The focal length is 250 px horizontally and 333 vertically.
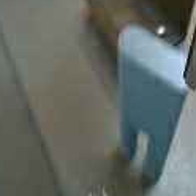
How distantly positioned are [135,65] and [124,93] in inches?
1.45

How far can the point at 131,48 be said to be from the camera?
160mm

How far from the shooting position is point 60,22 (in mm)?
372

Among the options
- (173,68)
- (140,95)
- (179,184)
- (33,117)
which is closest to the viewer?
(173,68)

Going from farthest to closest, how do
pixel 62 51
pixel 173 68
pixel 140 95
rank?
pixel 62 51, pixel 140 95, pixel 173 68

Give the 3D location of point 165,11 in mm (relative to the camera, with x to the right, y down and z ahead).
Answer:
(99, -96, 350)

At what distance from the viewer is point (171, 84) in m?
0.15

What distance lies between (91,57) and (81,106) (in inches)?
2.25

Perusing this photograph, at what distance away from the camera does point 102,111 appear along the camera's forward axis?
314mm

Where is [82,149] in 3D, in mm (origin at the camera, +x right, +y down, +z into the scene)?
(-17, 44, 298)

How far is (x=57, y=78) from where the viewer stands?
337mm

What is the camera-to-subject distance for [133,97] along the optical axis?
0.19m

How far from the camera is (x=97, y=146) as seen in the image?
0.979 feet

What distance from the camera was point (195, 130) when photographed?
11.52 inches

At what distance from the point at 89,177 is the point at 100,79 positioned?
0.10 metres

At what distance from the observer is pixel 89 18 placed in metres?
0.37

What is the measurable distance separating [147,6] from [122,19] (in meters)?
0.04

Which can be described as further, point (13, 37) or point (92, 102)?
point (13, 37)

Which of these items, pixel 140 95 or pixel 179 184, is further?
pixel 179 184

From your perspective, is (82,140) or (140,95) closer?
(140,95)

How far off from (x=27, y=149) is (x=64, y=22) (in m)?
0.16

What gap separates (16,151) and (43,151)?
38mm

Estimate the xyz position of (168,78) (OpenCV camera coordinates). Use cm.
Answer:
(4.4, -0.9, 15.0)
